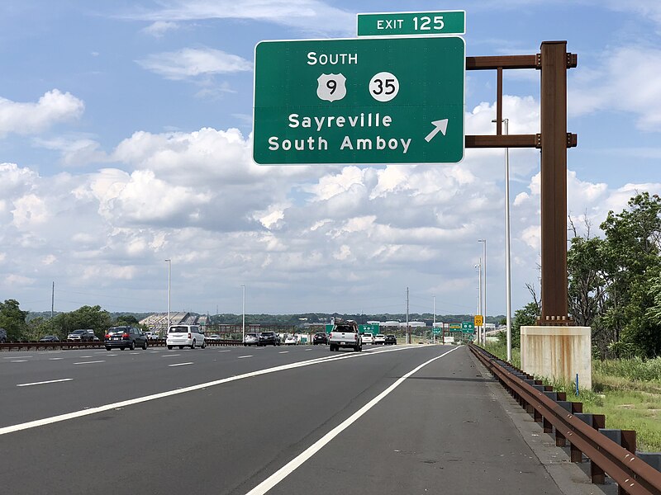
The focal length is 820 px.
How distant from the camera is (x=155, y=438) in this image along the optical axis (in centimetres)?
1191

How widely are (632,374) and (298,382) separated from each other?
46.1 ft

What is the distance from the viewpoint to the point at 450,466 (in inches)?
400

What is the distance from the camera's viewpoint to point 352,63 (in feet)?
77.6

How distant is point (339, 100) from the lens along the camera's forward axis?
23453 mm

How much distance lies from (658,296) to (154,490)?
36484mm

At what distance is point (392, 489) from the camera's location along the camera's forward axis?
28.5 feet

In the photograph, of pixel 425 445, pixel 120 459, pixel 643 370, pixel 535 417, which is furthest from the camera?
pixel 643 370

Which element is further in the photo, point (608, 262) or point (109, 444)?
point (608, 262)

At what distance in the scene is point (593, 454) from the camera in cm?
864

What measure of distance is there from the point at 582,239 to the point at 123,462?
183 ft

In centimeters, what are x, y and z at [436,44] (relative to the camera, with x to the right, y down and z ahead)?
(304, -583, 2350)

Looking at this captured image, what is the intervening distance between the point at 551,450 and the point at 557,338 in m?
11.3

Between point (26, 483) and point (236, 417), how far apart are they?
6.46 metres

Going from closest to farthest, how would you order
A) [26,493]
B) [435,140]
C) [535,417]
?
[26,493]
[535,417]
[435,140]

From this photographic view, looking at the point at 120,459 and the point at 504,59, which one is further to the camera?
the point at 504,59

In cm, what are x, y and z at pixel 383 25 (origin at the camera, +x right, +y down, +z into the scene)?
(154, -639, 2367)

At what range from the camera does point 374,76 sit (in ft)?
76.9

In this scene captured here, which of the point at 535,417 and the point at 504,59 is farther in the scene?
the point at 504,59

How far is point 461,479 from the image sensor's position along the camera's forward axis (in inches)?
367

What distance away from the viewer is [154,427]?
13.0m

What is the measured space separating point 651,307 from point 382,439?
1478 inches

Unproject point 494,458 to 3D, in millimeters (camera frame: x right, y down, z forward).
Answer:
(2173, 2797, 10883)
